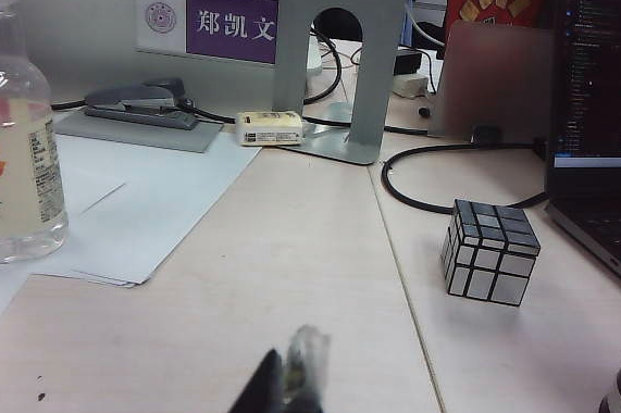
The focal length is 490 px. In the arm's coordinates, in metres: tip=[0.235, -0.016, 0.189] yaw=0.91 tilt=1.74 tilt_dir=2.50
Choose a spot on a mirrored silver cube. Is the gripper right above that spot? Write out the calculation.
Mirrored silver cube: at (489, 251)
Spot straight below the gripper: below the image
Error right in the image ≈ 0.137 m
Error up in the image ≈ 0.254 m
Image right, in the arm's axes = (cos(yaw), sin(yaw)) = (cos(0.91), sin(0.91)) = (0.614, 0.790)
Image up, in the arm's axes = (-sin(yaw), cos(yaw)) = (-0.790, 0.614)
Move = error right × image right + error up × image up = 0.137 × (0.614, 0.790) + 0.254 × (-0.790, 0.614) = (-0.117, 0.264) m
New position = tip + move = (0.235, -0.016) + (-0.117, 0.264) = (0.118, 0.248) m
Length of the move = √((-0.117)² + 0.264²) = 0.289 m
Lined up (within 0.02 m)? 0.289 ≥ 0.02, so no
